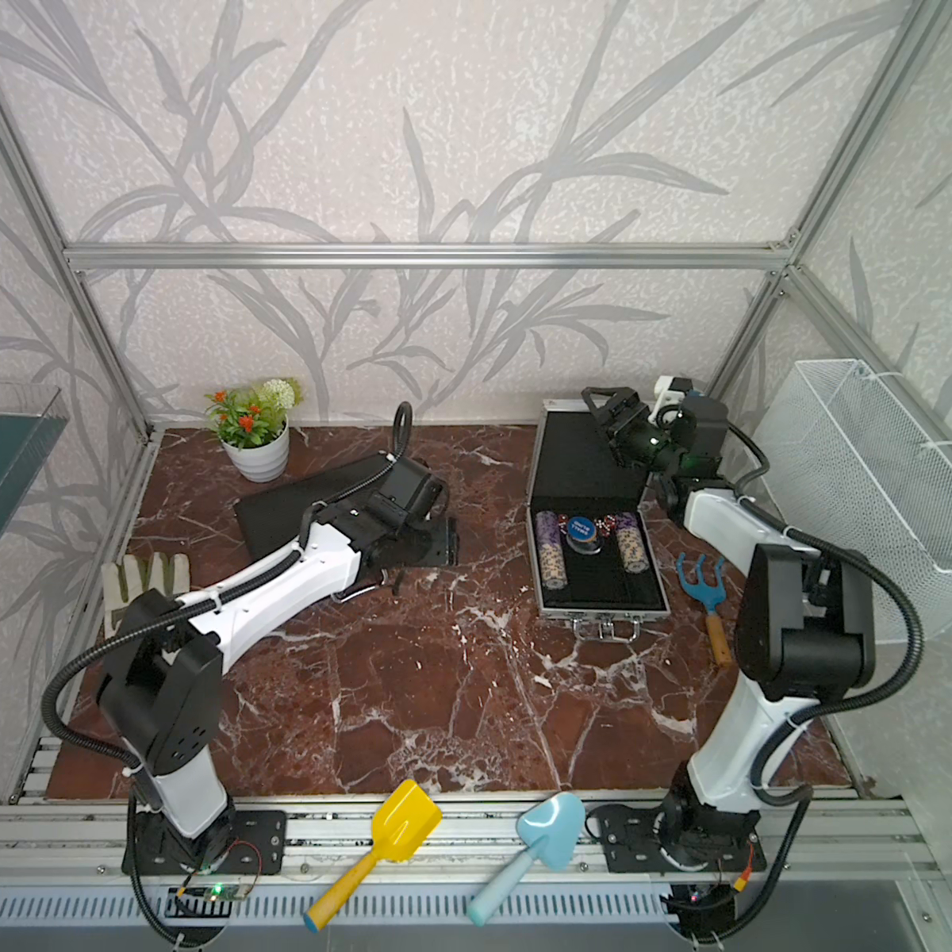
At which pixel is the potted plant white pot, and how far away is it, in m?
(251, 421), 1.029 m
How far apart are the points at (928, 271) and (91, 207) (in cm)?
117.9
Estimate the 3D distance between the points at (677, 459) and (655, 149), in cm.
46.9
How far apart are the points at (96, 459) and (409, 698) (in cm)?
73.3
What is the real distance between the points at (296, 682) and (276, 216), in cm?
72.8
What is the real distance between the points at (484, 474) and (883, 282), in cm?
66.5
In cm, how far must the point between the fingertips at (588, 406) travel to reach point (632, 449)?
12.2
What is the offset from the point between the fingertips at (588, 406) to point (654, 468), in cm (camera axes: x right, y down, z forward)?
5.6, 10.1, -11.6
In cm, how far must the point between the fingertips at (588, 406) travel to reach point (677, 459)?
20.3
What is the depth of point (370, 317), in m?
1.080
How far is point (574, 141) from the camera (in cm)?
85.0
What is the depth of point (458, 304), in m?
1.060
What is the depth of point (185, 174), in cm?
87.8
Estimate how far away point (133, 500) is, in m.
1.141
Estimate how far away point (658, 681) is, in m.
0.891
